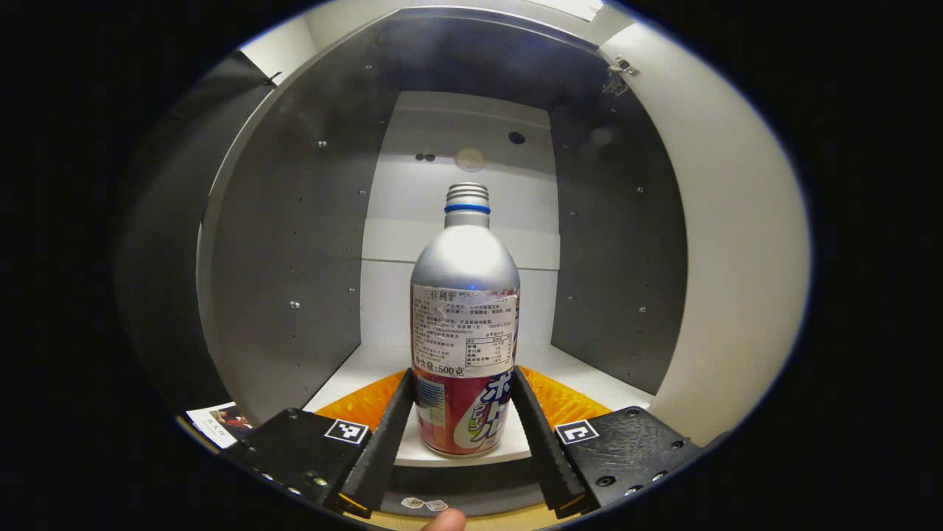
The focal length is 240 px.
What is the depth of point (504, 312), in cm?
10.1
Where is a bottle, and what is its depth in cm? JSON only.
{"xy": [465, 324], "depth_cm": 9.5}
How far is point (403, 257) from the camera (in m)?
0.369
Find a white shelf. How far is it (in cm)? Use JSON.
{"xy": [589, 377], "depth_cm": 24.7}
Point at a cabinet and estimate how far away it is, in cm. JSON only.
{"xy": [295, 243], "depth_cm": 15.2}
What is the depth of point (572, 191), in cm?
37.0
